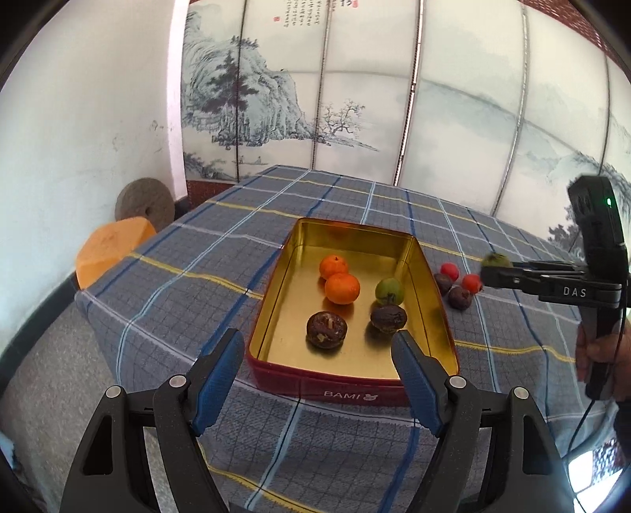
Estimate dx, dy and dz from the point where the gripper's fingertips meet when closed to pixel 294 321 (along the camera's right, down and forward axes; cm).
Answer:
(-2.4, 2.4, 12.7)

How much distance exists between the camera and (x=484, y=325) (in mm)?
267

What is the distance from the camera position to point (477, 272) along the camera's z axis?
1.200 feet

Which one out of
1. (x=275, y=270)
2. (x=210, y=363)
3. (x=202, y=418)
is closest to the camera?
(x=202, y=418)

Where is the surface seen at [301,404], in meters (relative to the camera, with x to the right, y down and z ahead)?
(-0.013, 0.118, 0.184)

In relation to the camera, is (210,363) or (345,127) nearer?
(210,363)

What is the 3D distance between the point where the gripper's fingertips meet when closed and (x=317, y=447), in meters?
0.108

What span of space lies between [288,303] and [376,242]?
0.542 ft

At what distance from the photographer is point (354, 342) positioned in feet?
0.791

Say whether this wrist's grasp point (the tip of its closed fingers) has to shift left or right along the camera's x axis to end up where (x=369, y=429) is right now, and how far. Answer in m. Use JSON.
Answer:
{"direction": "right", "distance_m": 0.044}

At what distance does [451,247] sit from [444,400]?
1.431 ft

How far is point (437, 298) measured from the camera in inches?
9.39

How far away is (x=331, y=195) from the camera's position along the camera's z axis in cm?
56.6

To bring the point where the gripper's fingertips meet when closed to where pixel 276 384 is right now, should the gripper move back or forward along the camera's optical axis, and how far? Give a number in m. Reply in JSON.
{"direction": "forward", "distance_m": 0.047}

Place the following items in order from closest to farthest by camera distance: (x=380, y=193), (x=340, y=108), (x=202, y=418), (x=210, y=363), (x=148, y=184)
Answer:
(x=202, y=418)
(x=210, y=363)
(x=380, y=193)
(x=340, y=108)
(x=148, y=184)

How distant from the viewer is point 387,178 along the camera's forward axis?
39.90 inches

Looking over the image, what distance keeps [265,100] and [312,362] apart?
136.5 centimetres

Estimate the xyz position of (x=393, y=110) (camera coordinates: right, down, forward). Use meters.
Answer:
(0.328, -0.663, 0.834)

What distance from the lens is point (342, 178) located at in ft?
2.286

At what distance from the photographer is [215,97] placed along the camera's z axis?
1121 millimetres

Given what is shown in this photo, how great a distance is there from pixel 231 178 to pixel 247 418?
1.550m

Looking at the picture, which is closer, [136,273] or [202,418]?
[202,418]

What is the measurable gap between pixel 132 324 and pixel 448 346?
0.336 m

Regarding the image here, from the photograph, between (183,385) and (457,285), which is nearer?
(183,385)

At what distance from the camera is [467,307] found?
28.1 cm

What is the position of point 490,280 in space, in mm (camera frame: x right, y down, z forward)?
(160, 12, 180)

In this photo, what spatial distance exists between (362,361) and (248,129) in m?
1.414
